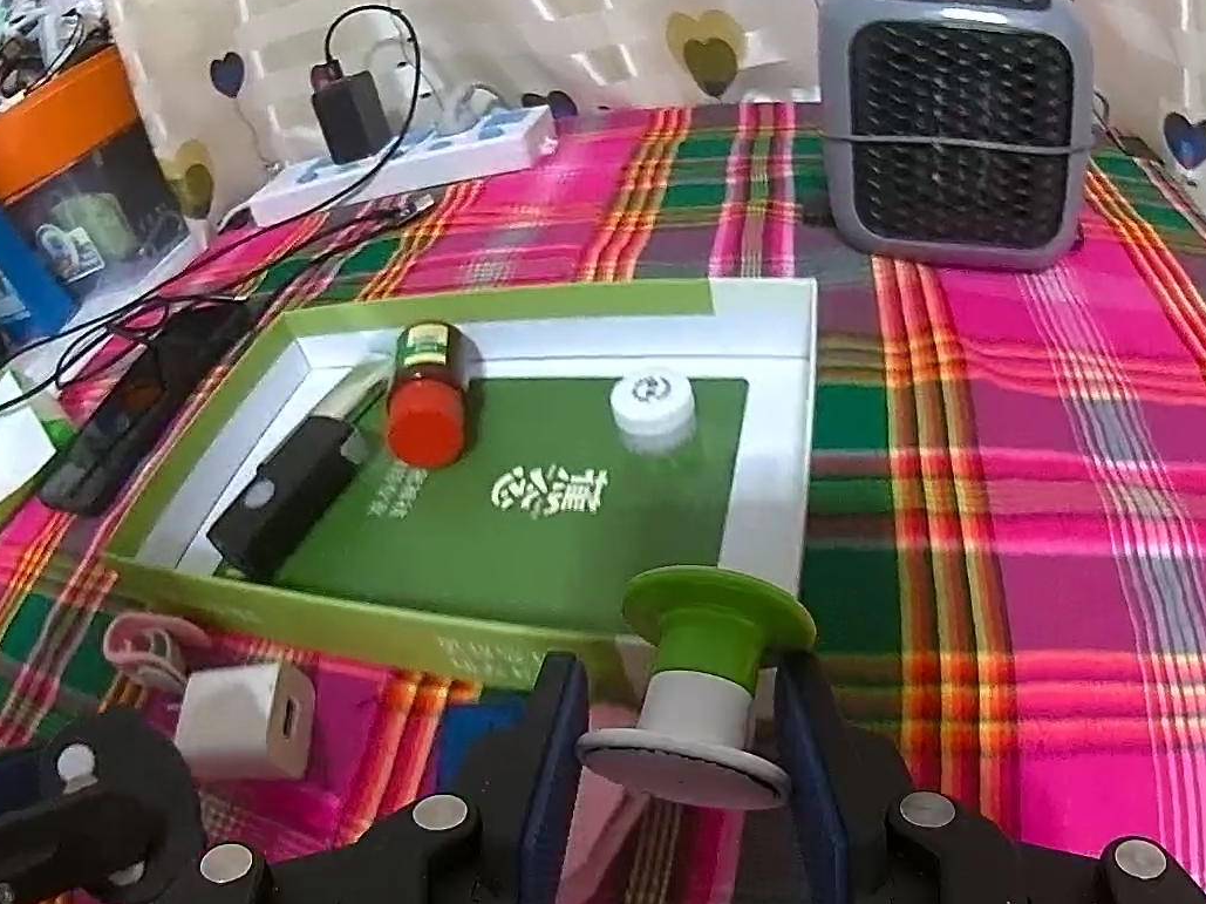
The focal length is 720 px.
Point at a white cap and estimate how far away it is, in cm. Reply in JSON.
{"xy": [655, 412], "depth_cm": 22.8}
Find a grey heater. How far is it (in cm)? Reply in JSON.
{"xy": [955, 79], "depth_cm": 23.4}
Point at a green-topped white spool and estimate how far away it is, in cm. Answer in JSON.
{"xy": [714, 624], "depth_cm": 11.2}
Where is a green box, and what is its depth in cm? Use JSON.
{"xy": [747, 327], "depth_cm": 25.8}
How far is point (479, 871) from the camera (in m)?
0.072
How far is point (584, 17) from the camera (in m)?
0.459
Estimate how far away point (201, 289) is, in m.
0.433
